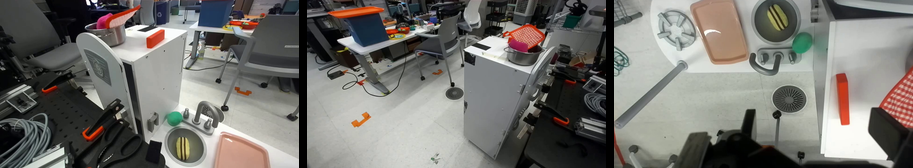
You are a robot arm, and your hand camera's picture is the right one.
The green ball seen at column 802, row 42 is approximately 60 mm in width.
Of the red block seen at column 843, row 99 and the green ball seen at column 802, row 42, the more remote from the camera is the green ball.
